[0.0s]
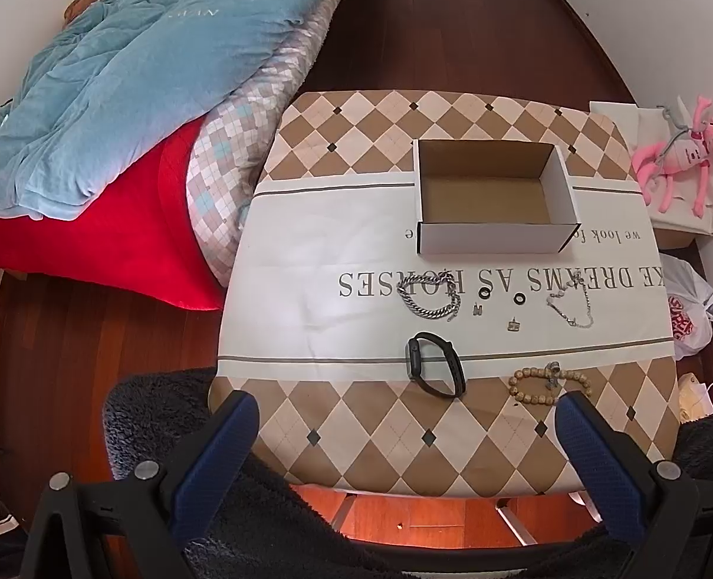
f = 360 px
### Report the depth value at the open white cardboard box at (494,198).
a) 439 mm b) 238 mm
a) 439 mm

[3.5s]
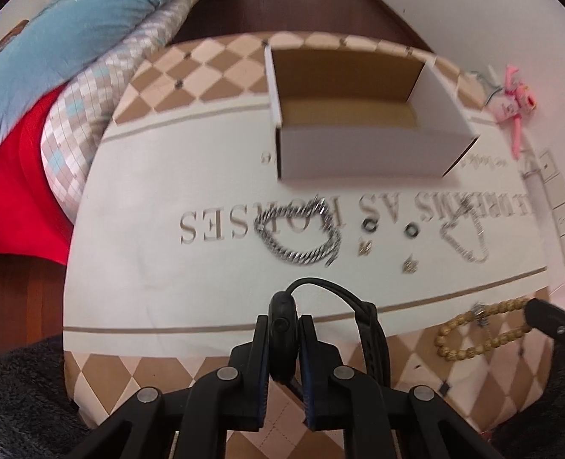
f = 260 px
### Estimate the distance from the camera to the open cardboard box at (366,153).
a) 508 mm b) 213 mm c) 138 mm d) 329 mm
b) 213 mm

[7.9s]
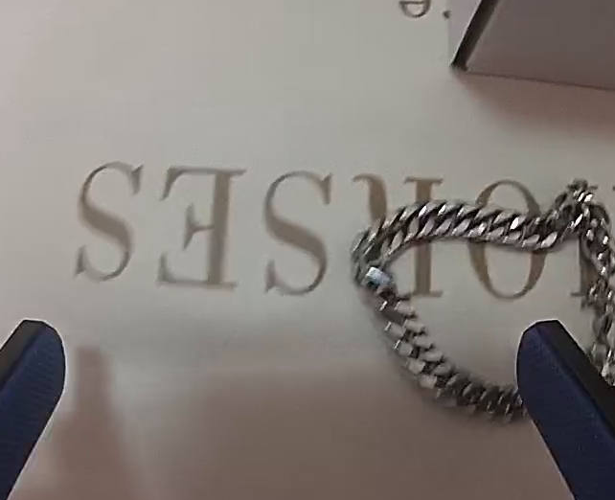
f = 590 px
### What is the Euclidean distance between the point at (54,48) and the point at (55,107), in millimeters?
18 mm

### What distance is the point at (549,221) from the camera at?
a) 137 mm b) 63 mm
a) 137 mm

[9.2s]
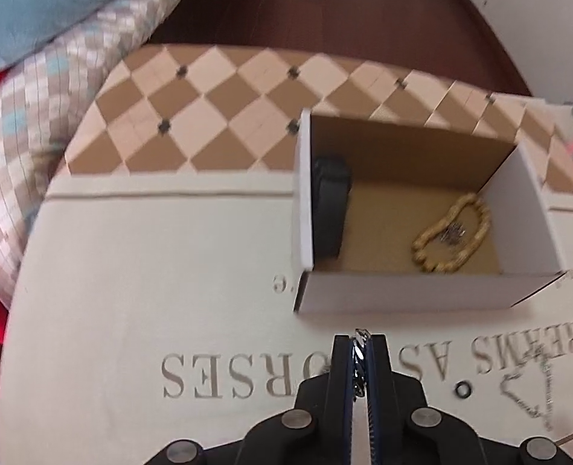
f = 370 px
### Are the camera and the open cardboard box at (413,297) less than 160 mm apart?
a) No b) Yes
a) No

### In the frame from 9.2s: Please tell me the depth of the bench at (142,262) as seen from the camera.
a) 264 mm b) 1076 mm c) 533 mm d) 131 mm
a) 264 mm

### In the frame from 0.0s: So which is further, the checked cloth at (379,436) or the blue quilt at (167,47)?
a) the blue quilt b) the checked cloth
a) the blue quilt

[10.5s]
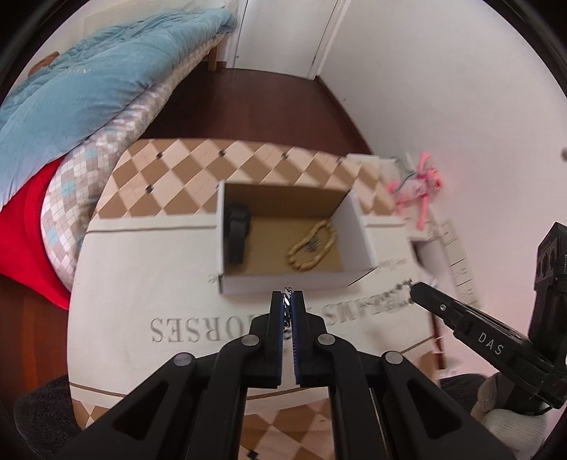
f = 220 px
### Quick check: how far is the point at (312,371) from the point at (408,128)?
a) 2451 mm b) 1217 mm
b) 1217 mm

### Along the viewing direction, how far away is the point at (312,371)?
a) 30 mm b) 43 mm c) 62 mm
c) 62 mm

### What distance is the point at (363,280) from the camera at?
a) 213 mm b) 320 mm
b) 320 mm

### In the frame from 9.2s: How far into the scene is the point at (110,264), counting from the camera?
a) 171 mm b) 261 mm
b) 261 mm

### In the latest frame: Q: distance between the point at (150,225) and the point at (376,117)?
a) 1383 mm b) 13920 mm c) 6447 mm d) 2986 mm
a) 1383 mm

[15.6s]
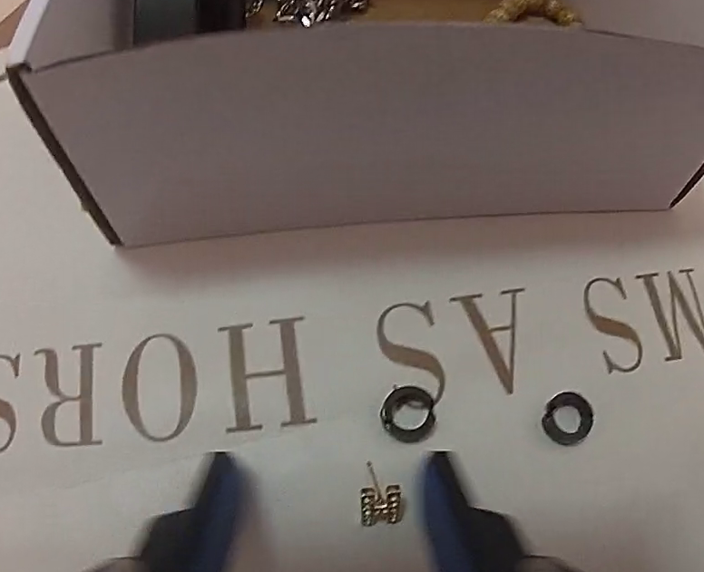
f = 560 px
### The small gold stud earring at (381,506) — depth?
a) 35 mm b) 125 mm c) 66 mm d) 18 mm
b) 125 mm

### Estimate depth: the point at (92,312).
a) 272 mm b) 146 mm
b) 146 mm

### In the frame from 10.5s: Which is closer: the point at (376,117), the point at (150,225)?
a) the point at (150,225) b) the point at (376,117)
a) the point at (150,225)

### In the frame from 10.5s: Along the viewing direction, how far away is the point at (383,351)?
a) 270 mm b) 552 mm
a) 270 mm

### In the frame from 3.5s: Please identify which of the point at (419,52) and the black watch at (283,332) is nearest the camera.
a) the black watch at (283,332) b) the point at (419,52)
a) the black watch at (283,332)

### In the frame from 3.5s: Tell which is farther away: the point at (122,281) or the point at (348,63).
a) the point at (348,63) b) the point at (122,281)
a) the point at (348,63)

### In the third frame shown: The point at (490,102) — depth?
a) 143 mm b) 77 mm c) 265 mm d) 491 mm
a) 143 mm

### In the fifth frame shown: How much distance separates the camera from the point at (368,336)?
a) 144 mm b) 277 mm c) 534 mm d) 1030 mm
b) 277 mm

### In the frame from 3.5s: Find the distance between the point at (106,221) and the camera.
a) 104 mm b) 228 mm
b) 228 mm

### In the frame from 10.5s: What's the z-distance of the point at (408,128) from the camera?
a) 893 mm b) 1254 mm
a) 893 mm

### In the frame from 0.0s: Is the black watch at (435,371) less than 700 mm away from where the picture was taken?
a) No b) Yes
b) Yes

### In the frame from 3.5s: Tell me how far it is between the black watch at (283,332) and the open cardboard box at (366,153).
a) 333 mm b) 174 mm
b) 174 mm

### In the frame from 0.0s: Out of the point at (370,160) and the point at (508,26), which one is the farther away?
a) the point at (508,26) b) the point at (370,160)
a) the point at (508,26)

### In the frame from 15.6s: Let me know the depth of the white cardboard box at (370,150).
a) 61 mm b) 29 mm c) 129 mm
c) 129 mm

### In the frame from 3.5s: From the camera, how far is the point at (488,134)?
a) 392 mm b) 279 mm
b) 279 mm

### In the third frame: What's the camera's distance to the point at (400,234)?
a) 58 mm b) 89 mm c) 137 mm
c) 137 mm

